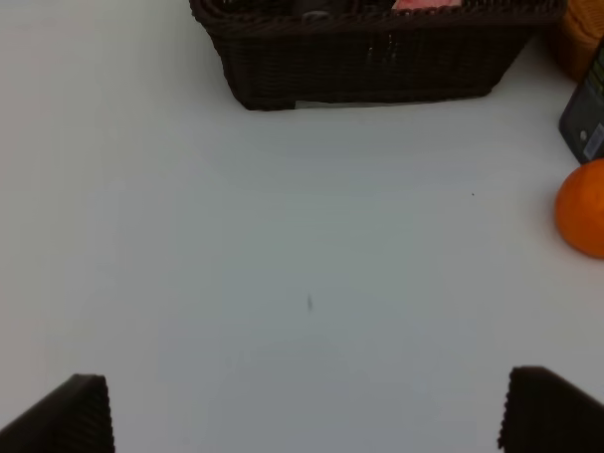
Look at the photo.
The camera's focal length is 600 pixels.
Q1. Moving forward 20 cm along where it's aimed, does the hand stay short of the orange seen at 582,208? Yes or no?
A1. Yes

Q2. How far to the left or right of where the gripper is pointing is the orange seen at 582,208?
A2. Right: 0.211 m

